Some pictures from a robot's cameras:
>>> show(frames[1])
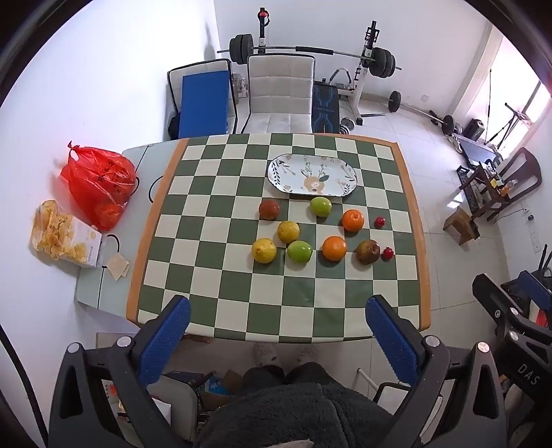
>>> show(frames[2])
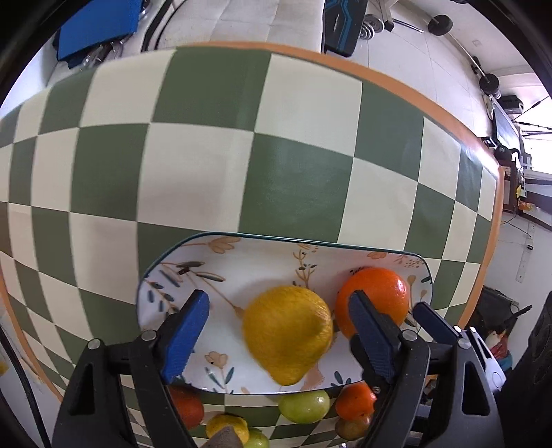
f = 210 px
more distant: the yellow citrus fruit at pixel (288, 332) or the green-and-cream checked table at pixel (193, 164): the green-and-cream checked table
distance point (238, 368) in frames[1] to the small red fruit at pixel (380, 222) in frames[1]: 1.038 metres
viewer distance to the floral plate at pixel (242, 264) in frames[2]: 0.147 metres
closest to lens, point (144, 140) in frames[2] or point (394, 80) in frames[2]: point (144, 140) in frames[2]
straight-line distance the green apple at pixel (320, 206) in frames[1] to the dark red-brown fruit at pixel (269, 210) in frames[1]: 0.136 metres
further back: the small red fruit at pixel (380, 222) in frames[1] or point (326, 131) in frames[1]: point (326, 131) in frames[1]
